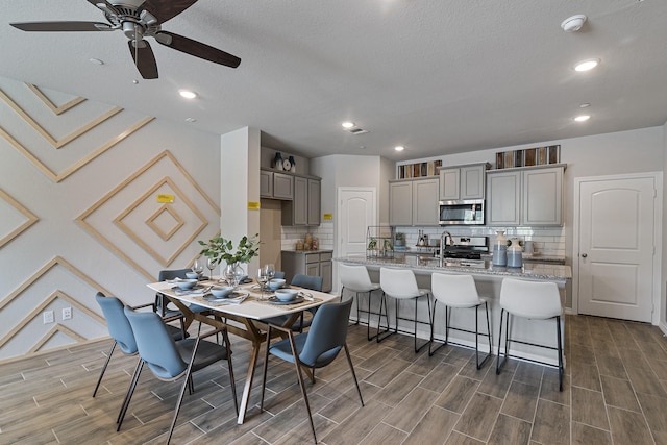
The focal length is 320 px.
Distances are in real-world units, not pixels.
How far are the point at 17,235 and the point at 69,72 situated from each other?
165 centimetres

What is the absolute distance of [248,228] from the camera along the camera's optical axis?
14.5 ft

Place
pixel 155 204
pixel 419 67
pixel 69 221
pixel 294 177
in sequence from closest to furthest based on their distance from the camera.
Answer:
pixel 419 67 → pixel 69 221 → pixel 155 204 → pixel 294 177

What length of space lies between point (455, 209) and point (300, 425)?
4507mm

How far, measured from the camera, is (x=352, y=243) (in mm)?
6086

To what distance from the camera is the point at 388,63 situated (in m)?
2.68

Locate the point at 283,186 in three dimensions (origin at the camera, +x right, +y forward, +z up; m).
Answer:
(-0.86, 5.52, 0.63)

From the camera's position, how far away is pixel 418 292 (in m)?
3.35

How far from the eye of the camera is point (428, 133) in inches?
185

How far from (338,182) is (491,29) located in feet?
13.3

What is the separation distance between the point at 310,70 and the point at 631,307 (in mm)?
5308

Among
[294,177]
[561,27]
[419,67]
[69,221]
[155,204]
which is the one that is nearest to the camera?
[561,27]

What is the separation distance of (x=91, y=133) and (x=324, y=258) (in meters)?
3.93

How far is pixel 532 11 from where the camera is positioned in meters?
2.03

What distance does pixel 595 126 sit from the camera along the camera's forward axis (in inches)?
168

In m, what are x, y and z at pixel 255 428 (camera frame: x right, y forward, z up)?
(-0.51, 2.08, -1.35)

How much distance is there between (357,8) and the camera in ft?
6.63

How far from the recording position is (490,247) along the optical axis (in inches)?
216

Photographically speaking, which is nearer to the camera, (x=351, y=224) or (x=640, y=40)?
(x=640, y=40)

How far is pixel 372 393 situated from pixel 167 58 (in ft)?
10.5

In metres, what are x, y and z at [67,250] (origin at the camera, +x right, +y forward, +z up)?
(-2.87, 3.42, -0.30)

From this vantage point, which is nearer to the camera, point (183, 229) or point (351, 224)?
point (183, 229)

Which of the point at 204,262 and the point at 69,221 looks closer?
the point at 69,221
